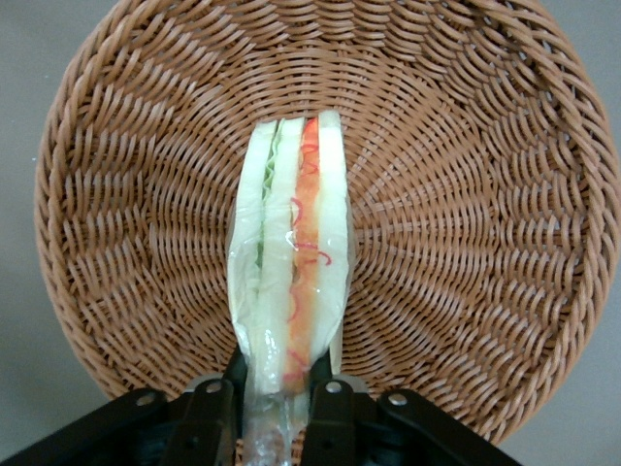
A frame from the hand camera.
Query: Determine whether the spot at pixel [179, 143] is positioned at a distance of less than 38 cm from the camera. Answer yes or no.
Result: yes
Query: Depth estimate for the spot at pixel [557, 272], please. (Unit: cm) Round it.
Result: 19 cm
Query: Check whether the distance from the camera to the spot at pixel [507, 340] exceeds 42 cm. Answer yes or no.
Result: no
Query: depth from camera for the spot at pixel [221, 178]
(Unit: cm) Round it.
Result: 23 cm
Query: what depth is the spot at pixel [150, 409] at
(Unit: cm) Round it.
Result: 11 cm
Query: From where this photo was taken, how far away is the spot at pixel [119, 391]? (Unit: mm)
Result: 211 mm
